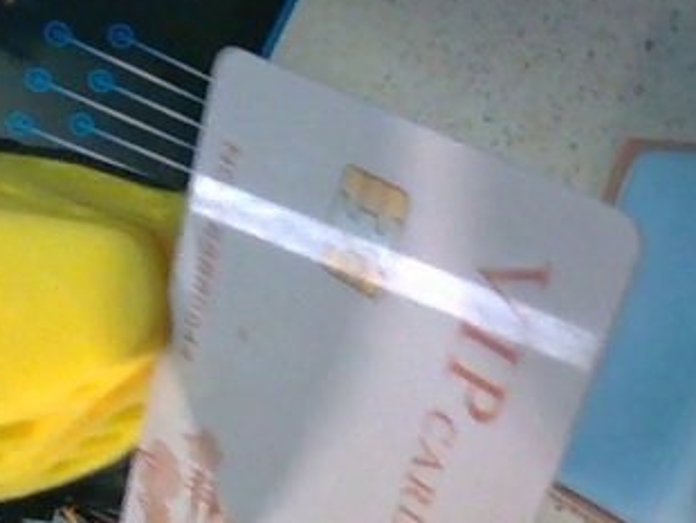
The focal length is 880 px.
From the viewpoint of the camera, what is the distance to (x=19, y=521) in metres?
0.767

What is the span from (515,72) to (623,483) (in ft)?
0.606

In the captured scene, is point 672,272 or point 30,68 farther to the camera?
point 30,68

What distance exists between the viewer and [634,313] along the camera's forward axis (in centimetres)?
23.2

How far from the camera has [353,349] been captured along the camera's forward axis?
3.61 inches

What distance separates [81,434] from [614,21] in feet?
0.794

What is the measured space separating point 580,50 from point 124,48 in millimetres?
449

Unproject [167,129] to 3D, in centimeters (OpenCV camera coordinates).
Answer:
(-14.0, -10.3, 71.0)

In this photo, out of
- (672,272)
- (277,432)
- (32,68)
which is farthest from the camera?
(32,68)

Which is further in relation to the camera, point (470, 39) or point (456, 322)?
point (470, 39)

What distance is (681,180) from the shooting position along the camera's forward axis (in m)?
0.234

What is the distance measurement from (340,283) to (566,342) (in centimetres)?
2.6

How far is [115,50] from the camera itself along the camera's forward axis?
2.220 feet

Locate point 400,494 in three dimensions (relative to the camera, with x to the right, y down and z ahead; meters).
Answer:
(0.005, 0.024, 0.089)

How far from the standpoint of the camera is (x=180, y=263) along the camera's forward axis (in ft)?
0.356

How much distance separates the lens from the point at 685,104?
25.5cm

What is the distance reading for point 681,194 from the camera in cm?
23.2

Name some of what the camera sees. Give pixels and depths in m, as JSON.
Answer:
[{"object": "pale VIP card", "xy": [373, 443], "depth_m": 0.091}]
